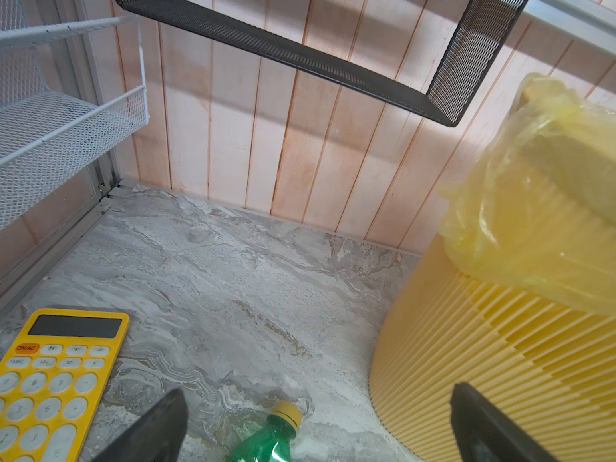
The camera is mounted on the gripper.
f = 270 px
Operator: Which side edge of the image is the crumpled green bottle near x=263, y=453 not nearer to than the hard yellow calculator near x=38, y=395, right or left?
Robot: left
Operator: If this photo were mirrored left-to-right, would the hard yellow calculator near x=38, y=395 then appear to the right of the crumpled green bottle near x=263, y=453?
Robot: yes
